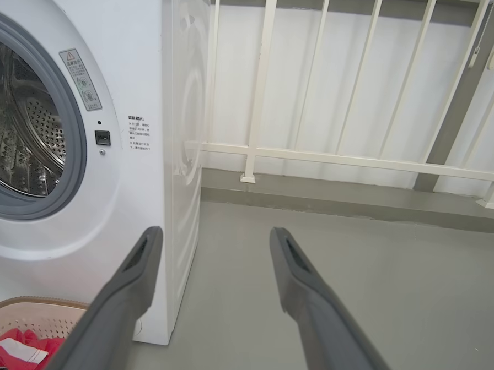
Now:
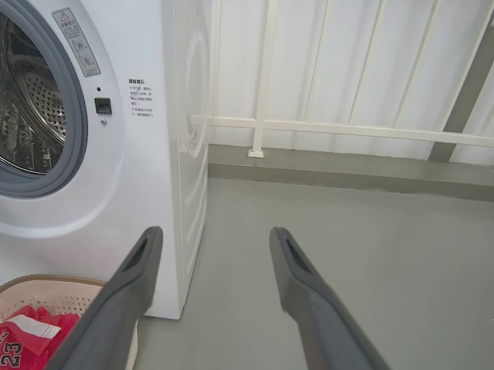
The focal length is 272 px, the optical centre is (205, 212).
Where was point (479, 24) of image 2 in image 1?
[458, 64]
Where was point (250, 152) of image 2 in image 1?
[242, 177]
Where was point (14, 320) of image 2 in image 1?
[1, 343]
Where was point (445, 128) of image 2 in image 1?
[428, 160]
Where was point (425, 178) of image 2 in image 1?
[410, 207]
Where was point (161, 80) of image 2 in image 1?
[158, 117]
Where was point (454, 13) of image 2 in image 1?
[435, 54]
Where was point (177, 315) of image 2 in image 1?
[165, 341]
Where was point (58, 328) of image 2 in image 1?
[45, 353]
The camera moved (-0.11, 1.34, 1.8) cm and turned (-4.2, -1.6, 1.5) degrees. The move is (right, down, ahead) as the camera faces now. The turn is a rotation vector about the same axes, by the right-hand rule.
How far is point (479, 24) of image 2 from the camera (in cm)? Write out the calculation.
Match in image 1: (458, 64)
Lens distortion: too large to triangulate
Depth ≈ 102.8 cm
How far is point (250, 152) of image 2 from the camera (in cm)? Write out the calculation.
Match in image 1: (242, 177)
Lens distortion: small
Without the rotation = (242, 177) rotated by (4.2, 1.6, -1.5) degrees = (249, 155)
Parallax in y = 155 − 152 = 3 px, too small to triangulate
Depth ≈ 134.9 cm
